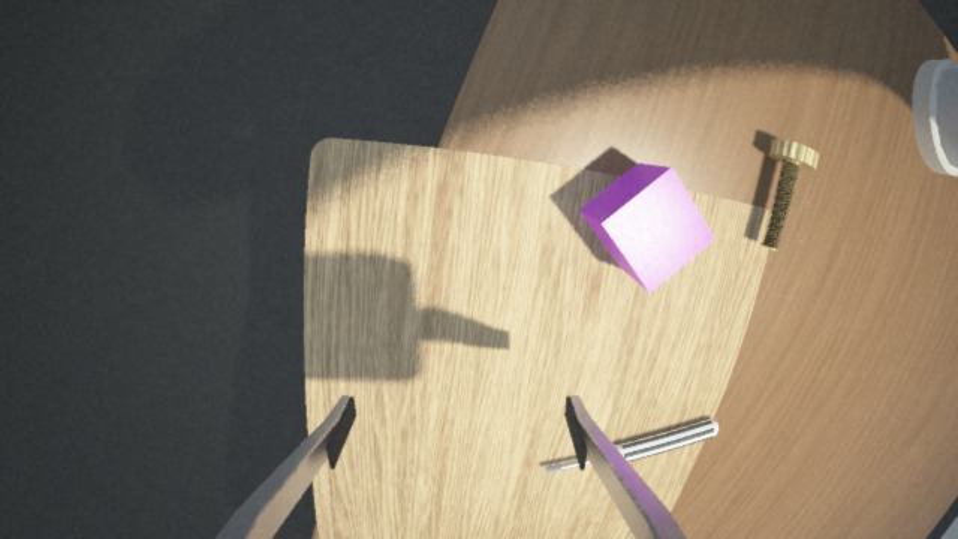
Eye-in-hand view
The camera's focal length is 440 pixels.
- From fingertips to the screwdriver, what's the distance? Tell me briefly.
- Looks like 5.6 in.
- how do i move the hand so it points straight at the cube, left/right and up/down
Tell me briefly.
- 3.1 in right and 2.9 in up.
- how far forward must the claw go to be level with the cube
Tell me briefly.
- Roughly 0.8 in ahead of the tips.
- Forward gap along the gripper's axis between gripper tips and the bolt? Tell me briefly.
- The bolt: 1.8 in.
- What is the projected distance from the fingertips to pixel 798,372 along the approach direction? Tell me briefly.
- 2.5 in more.
- In the wrist image, what vertical offset does the bolt have from the end effector's pointing axis? Answer in a sentence.
- That's 3.7 in up, gripper frame.
- Do the fingers need to come up or go down in the wrist cam's view to aim at pixel 827,27? Tell me briefly.
- Needs to go up.
